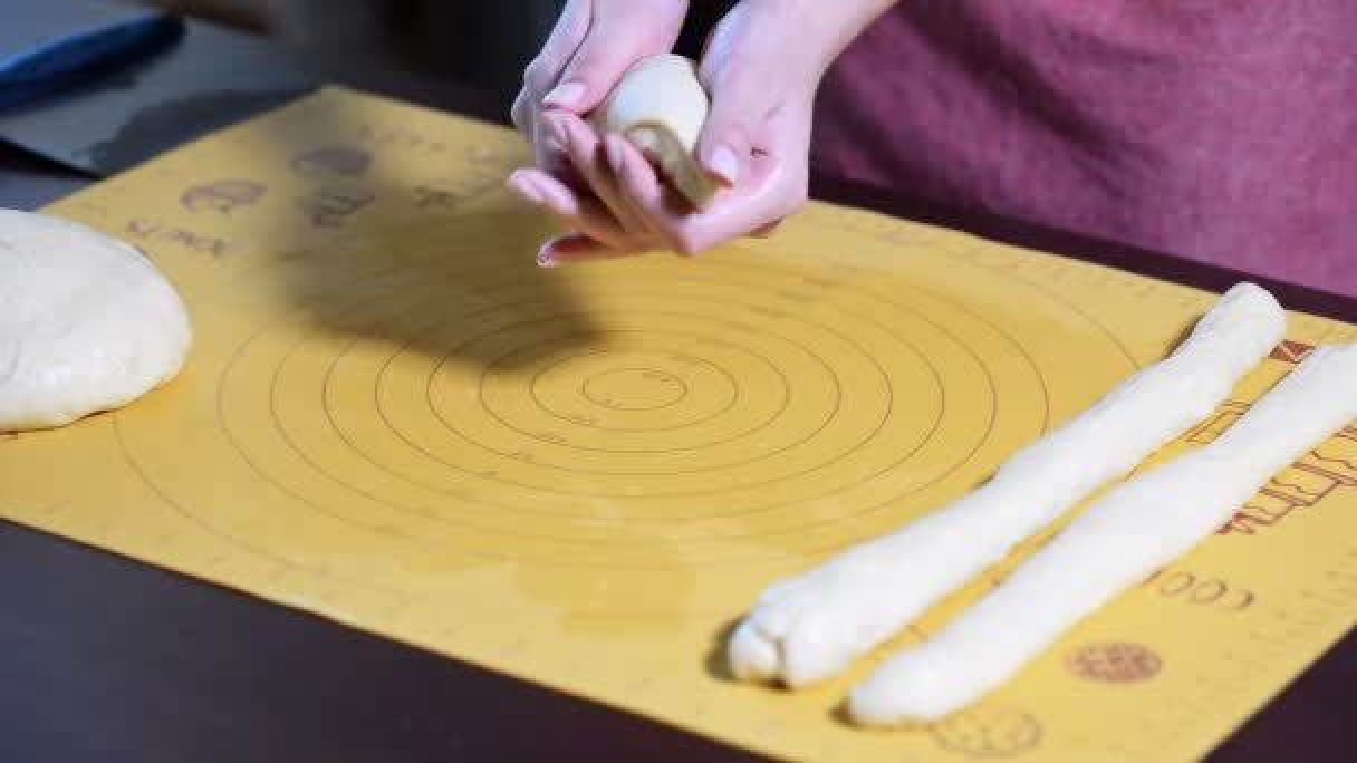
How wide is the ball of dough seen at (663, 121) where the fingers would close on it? 0.05 meters
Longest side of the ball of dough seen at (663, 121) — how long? 0.07 meters
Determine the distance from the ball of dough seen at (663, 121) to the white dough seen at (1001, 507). 0.24 meters
